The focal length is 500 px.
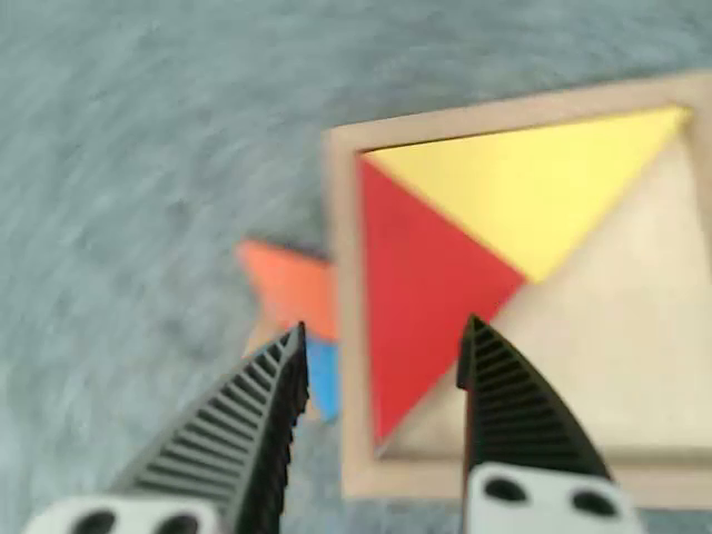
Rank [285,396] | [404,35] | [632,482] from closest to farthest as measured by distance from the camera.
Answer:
[285,396] < [632,482] < [404,35]

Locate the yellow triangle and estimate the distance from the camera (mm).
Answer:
[534,189], 158 mm

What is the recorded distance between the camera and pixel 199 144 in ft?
0.641

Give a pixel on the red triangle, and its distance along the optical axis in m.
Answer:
(418,288), 0.161 m

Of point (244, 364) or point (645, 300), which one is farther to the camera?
point (645, 300)

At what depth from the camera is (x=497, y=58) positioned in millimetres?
176

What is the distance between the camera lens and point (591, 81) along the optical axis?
16.9 cm

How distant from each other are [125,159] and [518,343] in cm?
16.4

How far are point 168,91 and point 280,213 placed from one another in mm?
70

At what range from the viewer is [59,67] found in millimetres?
213

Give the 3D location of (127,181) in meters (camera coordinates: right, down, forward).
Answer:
(-0.090, -0.034, 0.200)

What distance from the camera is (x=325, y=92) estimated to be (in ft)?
0.614

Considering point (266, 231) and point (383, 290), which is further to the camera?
point (266, 231)

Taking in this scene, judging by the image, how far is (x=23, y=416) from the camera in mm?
197

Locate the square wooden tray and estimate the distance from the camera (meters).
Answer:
(342, 224), 0.169 meters

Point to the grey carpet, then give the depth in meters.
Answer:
(132, 168), 0.200 meters

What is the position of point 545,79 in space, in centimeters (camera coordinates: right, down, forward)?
(6.5, -6.4, 17.2)

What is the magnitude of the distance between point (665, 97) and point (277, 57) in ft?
0.437

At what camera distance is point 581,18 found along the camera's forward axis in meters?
0.172

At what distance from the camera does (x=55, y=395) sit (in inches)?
7.67

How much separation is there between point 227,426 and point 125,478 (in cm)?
1.8
